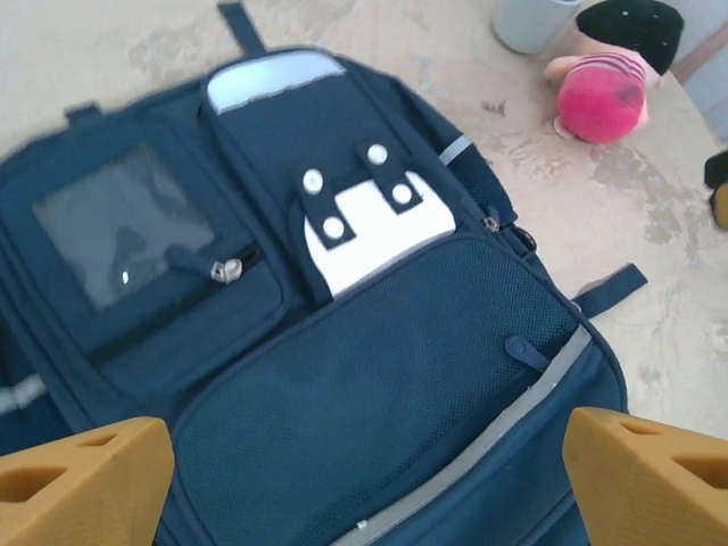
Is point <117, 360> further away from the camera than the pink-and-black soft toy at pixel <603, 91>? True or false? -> false
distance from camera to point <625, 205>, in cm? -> 48 centimeters
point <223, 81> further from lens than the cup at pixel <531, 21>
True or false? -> false
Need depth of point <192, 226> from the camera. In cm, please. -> 27 centimeters
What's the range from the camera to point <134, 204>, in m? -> 0.27 meters
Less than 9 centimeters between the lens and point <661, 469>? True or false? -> true
